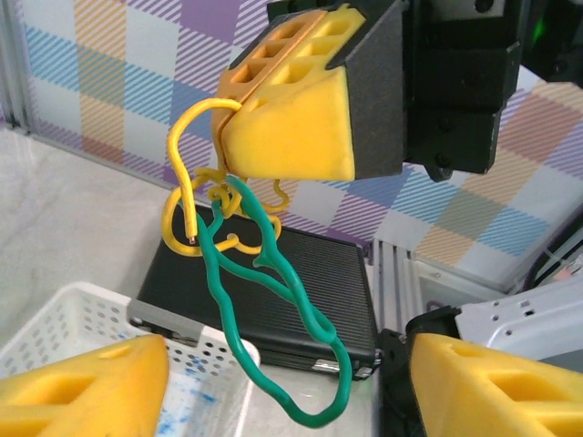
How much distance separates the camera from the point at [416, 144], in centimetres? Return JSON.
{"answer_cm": 14.5}
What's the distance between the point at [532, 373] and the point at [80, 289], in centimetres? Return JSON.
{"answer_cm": 38.4}
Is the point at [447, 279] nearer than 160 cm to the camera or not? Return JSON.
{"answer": true}
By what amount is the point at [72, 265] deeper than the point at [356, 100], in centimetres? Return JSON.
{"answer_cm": 36.3}
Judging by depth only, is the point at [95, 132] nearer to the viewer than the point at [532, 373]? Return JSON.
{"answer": false}
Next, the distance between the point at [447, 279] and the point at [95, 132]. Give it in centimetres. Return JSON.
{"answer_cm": 74.0}
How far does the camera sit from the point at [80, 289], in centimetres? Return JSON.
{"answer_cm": 35.5}
